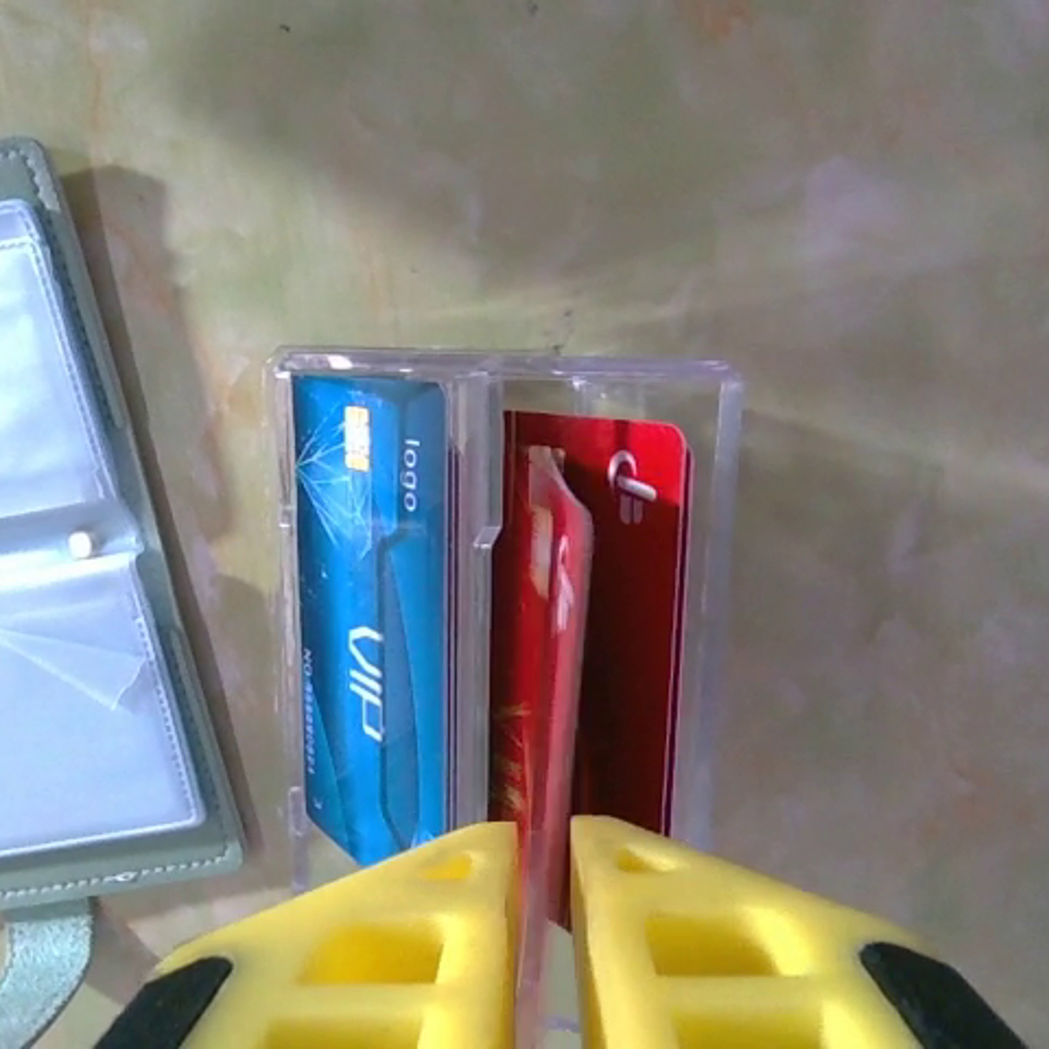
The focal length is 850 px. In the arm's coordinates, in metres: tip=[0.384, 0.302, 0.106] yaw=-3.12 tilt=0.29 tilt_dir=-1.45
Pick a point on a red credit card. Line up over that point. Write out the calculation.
Red credit card: at (650, 623)
Spot straight below the gripper: (548, 751)
Offset right in the image ≈ 0.014 m
Offset up in the image ≈ 0.019 m
Image right, in the arm's axes = (cos(yaw), sin(yaw)) = (cos(-3.12), sin(-3.12)) = (-1.000, -0.022)
Image up, in the arm's axes = (-sin(yaw), cos(yaw)) = (0.022, -1.000)
Move = offset right * image right + offset up * image up = 0.014 * (-1.000, -0.022) + 0.019 * (0.022, -1.000) = (-0.014, -0.019) m
Target = tip + move = (0.384, 0.302) + (-0.014, -0.019) = (0.370, 0.283) m
Length of the move = sqrt((-0.014)^2 + (-0.019)^2) = 0.024 m
Lined up before moving (within 0.02 m)? 0.024 >= 0.02, so no
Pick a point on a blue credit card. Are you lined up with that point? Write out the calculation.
Blue credit card: at (370, 634)
Spot straight below the gripper: (548, 751)
Offset right in the image ≈ -0.032 m
Offset up in the image ≈ 0.011 m
Image right, in the arm's axes = (cos(yaw), sin(yaw)) = (cos(-3.12), sin(-3.12)) = (-1.000, -0.022)
Image up, in the arm's axes = (-sin(yaw), cos(yaw)) = (0.022, -1.000)
Move = offset right * image right + offset up * image up = -0.032 * (-1.000, -0.022) + 0.011 * (0.022, -1.000) = (0.032, -0.010) m
Target = tip + move = (0.384, 0.302) + (0.032, -0.010) = (0.416, 0.292) m
Length of the move = sqrt(0.032^2 + (-0.010)^2) = 0.034 m
Lined up (within 0.02 m)? 0.034 >= 0.02, so no
